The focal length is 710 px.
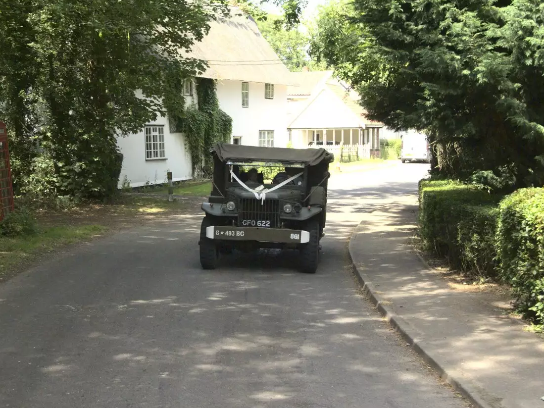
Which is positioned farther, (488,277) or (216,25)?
(216,25)

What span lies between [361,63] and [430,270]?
7.82 metres

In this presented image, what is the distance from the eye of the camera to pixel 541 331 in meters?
7.76

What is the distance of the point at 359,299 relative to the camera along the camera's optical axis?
33.6ft

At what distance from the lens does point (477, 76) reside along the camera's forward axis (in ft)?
34.5

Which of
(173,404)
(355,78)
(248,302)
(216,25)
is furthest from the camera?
(216,25)

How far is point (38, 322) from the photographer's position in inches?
330

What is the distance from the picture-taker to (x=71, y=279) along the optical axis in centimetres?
1127

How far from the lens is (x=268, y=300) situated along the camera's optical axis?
393 inches

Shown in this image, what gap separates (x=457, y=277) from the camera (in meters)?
11.3

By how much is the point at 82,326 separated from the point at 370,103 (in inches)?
458

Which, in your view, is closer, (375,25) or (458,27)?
(458,27)

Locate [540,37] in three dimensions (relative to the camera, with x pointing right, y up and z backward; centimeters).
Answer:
(378, 234, -1031)

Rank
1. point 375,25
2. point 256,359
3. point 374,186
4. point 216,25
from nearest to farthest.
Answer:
point 256,359
point 375,25
point 374,186
point 216,25

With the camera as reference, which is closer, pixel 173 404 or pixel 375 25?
pixel 173 404

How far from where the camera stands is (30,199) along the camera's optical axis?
2207 cm

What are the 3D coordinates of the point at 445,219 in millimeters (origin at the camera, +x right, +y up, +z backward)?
(2828, -257, -11760)

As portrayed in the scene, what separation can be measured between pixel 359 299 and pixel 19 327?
15.5 feet

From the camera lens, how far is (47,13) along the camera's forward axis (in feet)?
58.1

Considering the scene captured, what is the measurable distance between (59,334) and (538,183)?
8.01m

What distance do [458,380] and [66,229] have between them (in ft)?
41.8

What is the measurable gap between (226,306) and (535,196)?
13.4 ft

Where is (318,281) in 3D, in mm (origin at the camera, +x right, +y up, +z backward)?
(746, -1271, -11593)
